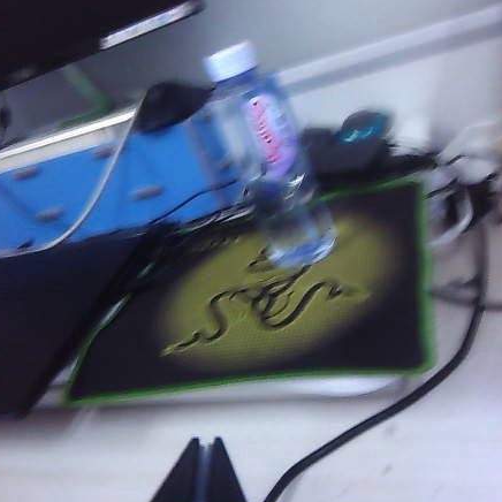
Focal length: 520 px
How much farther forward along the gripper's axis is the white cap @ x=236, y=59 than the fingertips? roughly 33.0 centimetres
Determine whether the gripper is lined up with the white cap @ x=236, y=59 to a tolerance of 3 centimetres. yes
